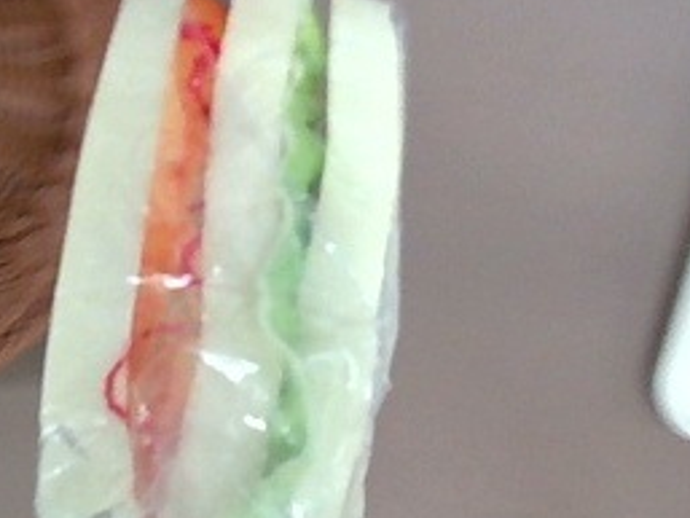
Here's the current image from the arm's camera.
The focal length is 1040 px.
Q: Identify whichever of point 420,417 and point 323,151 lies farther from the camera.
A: point 420,417
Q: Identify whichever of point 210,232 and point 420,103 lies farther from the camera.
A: point 420,103
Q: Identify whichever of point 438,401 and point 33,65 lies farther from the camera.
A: point 438,401
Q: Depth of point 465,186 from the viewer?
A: 46.2 cm
